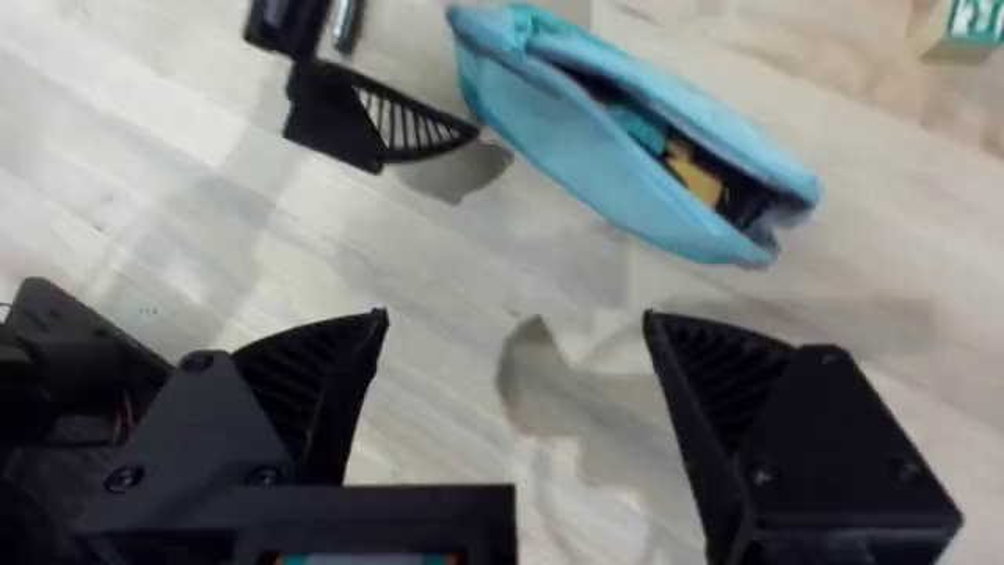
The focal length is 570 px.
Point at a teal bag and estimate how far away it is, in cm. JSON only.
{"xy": [587, 109], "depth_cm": 29.3}
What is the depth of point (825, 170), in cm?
34.7
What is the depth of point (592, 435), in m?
0.374
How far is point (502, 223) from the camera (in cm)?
39.2
